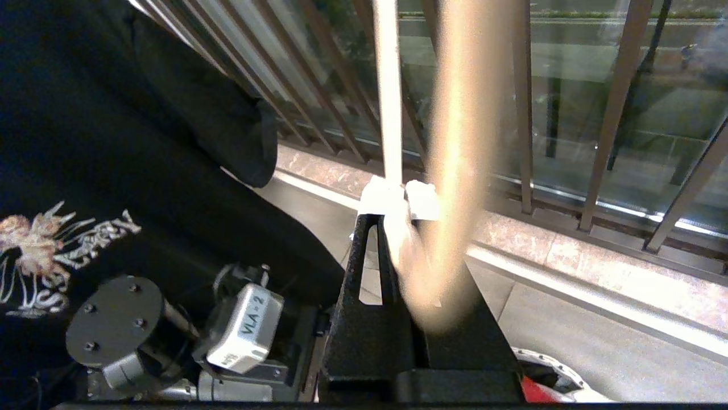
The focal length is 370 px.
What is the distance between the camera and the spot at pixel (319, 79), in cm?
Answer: Depth: 95.6 cm.
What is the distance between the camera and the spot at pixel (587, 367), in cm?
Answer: Depth: 90.4 cm.
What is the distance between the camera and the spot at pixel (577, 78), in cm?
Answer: Depth: 53.2 cm.
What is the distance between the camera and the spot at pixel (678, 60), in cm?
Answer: Depth: 42.5 cm.
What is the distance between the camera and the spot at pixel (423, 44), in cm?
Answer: Depth: 65.3 cm.
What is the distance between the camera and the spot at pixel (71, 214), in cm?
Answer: Depth: 38.1 cm.
